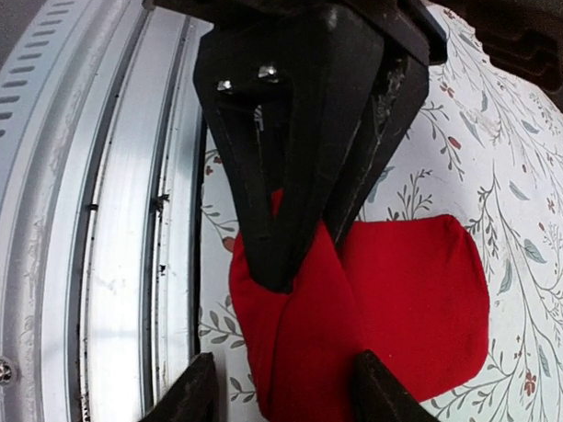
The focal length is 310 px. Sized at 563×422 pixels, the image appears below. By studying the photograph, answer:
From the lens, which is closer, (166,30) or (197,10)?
(197,10)

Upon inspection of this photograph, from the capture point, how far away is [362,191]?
9.3cm

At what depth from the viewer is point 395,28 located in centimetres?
7.0

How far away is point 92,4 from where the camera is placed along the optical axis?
151 millimetres

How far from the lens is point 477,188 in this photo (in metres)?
0.17

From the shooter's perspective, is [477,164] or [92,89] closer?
[92,89]

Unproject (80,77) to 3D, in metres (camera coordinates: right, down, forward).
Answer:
(-0.104, -0.069, 0.130)

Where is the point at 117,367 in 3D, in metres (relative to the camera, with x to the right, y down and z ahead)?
(-0.059, 0.057, 0.093)

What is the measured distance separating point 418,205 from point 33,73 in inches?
8.73

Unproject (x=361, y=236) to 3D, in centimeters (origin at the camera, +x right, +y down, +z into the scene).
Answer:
(3.5, 1.1, 13.2)

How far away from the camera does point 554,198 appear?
201mm

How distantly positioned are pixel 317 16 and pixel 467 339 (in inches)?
5.74

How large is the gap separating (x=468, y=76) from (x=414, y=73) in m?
0.20

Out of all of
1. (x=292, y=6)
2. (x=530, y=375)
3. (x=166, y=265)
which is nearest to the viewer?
(x=292, y=6)

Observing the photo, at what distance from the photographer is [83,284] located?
100mm

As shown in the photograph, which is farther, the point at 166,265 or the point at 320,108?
the point at 166,265

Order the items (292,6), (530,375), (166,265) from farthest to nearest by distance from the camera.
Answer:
(530,375)
(166,265)
(292,6)

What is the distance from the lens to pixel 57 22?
0.14 meters

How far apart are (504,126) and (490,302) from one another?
0.16 meters

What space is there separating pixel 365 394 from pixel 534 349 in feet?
0.53

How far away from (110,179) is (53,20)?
5.33 inches

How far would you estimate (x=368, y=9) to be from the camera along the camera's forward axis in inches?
2.39

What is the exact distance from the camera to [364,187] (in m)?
0.09
